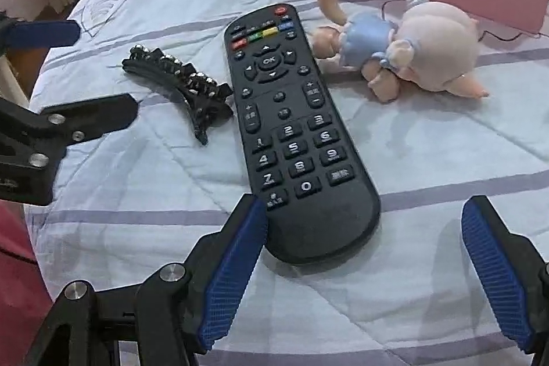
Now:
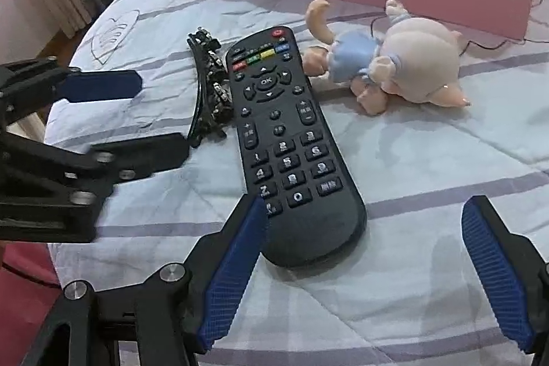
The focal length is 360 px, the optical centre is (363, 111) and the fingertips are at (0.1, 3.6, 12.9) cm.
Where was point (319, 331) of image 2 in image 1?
[328, 332]
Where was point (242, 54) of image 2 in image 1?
[242, 32]
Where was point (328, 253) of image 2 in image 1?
[339, 248]
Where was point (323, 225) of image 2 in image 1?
[334, 218]
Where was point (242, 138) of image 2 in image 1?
[243, 121]
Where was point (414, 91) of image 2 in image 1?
[431, 78]
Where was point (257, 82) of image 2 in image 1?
[259, 61]
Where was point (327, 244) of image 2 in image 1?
[338, 238]
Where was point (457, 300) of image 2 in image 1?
[476, 300]
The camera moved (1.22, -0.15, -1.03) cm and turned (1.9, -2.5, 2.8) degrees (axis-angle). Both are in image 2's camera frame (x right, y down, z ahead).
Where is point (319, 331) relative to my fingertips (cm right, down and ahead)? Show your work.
Same point in image 1: (328, 332)
Lens distortion: too large to triangulate
Depth by eye ≈ 11.2 cm
Right of the camera ≈ -1.6 cm
Down from the camera ≈ 8.0 cm
Offset = (right, down, depth) − fingertips = (-1.6, 8.0, 11.2) − (0.1, 3.6, 12.9) = (-1.7, 4.4, -1.7) cm
Between the fingers? no
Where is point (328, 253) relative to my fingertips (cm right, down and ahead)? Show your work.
Same point in image 1: (339, 248)
Lens distortion: small
With the camera's turn undone = (339, 248) rotated by (-1.9, 2.5, -2.8) degrees = (362, 262)
Shift in x = 362 − 328 = 34 px
Pixels from centre = 362 − 363 = -1 px
Depth = (focal length × move right − pixels from centre × move ahead) / shift = (360 × 1.22 − (-1) × (-1.03)) / 34 = (439.2 − 1.03) / 34 = 438.17 / 34 = 12.9 cm
Right of the camera ≈ -1.3 cm
Down from the camera ≈ 5.4 cm
Offset = (right, down, depth) − fingertips = (-1.3, 5.4, 12.9) − (0.1, 3.6, 12.9) = (-1.4, 1.8, 0.0) cm
Between the fingers? maybe
